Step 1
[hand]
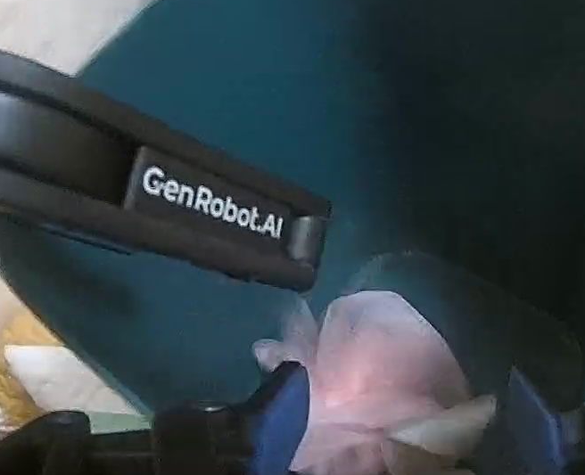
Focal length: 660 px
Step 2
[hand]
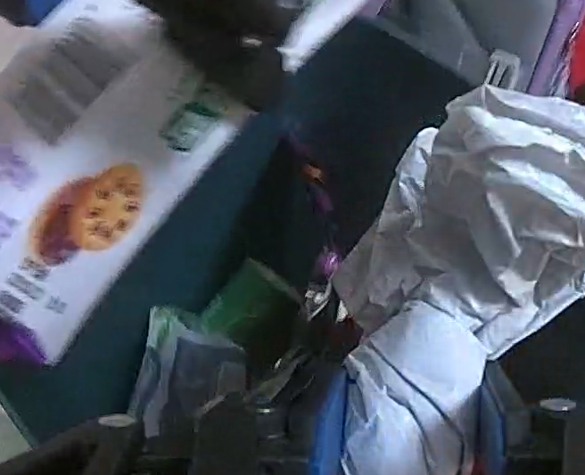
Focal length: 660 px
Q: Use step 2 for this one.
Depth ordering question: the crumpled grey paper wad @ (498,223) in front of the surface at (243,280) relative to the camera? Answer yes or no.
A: yes
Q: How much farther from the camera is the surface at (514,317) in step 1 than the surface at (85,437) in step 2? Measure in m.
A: 0.340
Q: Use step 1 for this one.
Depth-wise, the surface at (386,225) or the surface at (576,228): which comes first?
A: surface at (576,228)
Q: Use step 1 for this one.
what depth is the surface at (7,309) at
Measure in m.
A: 0.562
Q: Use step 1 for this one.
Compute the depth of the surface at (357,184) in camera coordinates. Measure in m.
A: 0.426
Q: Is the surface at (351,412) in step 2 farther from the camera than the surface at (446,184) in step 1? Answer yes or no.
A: no
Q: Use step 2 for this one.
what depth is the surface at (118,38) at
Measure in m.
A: 0.160
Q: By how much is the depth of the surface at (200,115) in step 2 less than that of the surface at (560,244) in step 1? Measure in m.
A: 0.188
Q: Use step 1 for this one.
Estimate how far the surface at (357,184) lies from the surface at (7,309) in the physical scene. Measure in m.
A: 0.346
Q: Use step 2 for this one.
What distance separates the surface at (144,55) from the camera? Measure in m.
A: 0.158
